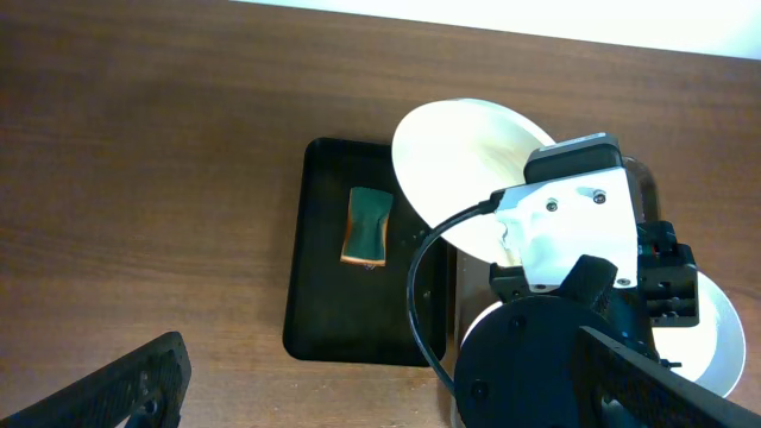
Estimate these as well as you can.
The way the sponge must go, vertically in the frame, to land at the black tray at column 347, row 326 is down.
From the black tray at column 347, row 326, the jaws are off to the right as seen in the photo.
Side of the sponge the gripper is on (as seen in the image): right
